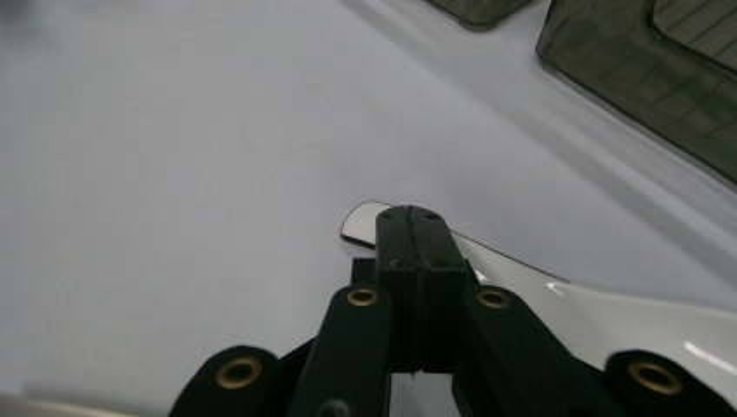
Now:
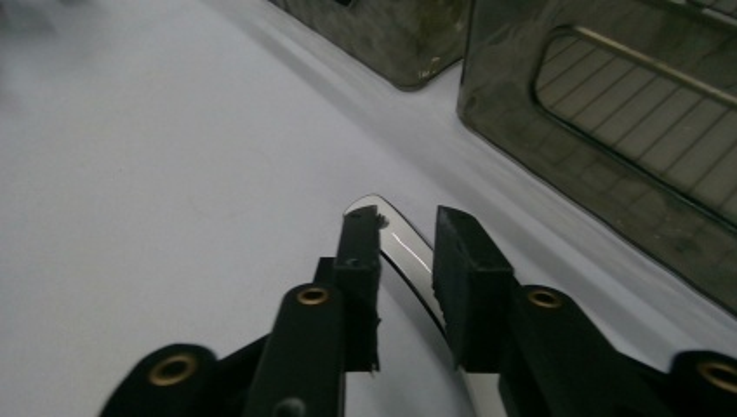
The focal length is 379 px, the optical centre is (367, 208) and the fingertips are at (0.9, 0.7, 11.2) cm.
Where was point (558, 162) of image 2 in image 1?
[659, 101]
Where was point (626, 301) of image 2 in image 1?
out of view
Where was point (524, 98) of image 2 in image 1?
[633, 21]
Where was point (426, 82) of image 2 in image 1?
[498, 21]
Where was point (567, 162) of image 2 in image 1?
[670, 101]
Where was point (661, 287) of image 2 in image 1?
out of view
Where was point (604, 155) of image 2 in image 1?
[726, 81]
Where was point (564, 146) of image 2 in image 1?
[672, 79]
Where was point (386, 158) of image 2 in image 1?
[457, 99]
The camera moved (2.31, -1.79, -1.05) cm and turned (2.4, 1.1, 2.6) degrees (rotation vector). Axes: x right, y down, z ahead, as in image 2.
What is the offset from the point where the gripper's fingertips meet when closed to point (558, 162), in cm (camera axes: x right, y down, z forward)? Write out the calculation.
Same point in image 1: (659, 101)
Lens distortion: small
Corrected for the turn = (659, 101) rotated by (-2.4, -1.1, -2.6) degrees = (640, 107)
Shift in x = 640 - 558 = 82 px
Pixels from centre = 640 - 367 = 273 px
Depth = (focal length * move right - pixels from centre * move ahead) / shift = (379 * 2.31 - 273 * (-1.05)) / 82 = (875.49 - (-286.65)) / 82 = 1162.14 / 82 = 14.2 cm
Right of the camera = (x - centre x) * depth / focal length = (558 - 367) * 14.2 / 379 = 7.2 cm
Down from the camera = (y - centre y) * depth / focal length = (162 - 208) * 14.2 / 379 = -1.7 cm
Offset = (right, down, depth) - fingertips = (7.2, -1.7, 14.2) - (0.9, 0.7, 11.2) = (6.3, -2.4, 3.0) cm
Between the fingers? no
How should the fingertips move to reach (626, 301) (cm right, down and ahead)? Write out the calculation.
Same point in image 1: out of view, so can't triangulate
Depth by eye ~ 12.2 cm
Right of the camera = (x - centre x) * depth / focal length = (626 - 367) * 12.2 / 379 = 8.3 cm
Down from the camera = (y - centre y) * depth / focal length = (301 - 208) * 12.2 / 379 = 3.0 cm
Offset = (right, down, depth) - fingertips = (8.3, 3.0, 12.2) - (0.9, 0.7, 11.2) = (7.4, 2.3, 1.0) cm
Between the fingers? no
